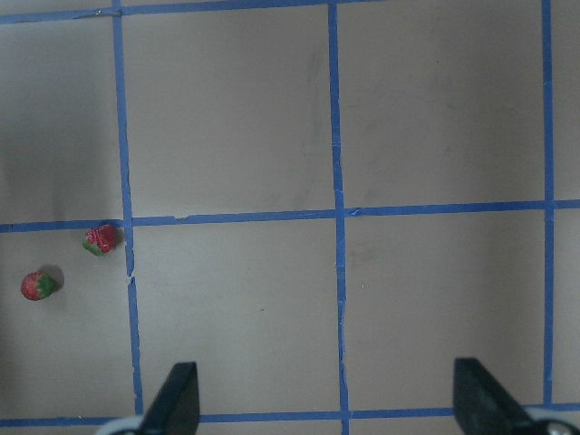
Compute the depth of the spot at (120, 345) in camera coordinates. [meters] approximately 0.493 meters
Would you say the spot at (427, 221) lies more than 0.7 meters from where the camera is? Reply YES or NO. NO
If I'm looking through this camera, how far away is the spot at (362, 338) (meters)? approximately 0.488 meters
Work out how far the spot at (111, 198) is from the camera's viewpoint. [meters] approximately 0.483 meters
